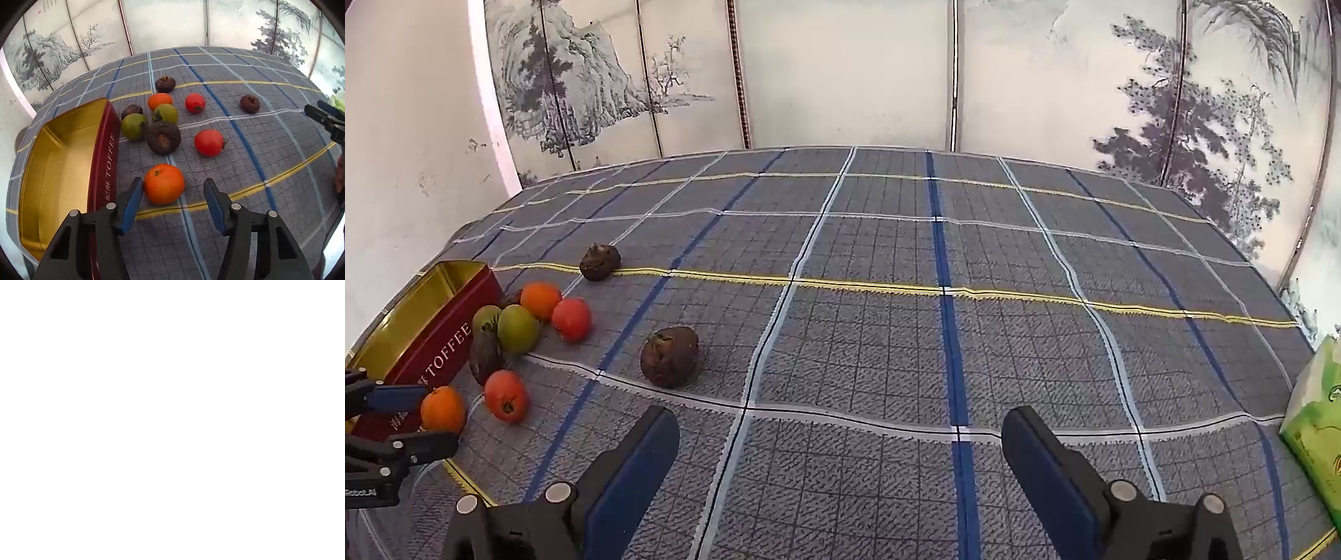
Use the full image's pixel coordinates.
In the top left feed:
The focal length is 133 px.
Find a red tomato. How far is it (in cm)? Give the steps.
Pixel: (208, 142)
Opposite edges: (193, 143), (224, 143)
Apparent size = 224 - 193 = 31 px
Physical size: about 3.5 cm
Distance = focal length * physical size / apparent size = 133 * 3.5 / 31 = 15.0 cm
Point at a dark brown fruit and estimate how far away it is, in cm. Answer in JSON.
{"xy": [164, 137], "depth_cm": 14.6}
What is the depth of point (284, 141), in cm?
15.5
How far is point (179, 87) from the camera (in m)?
0.24
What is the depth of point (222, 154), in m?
0.15
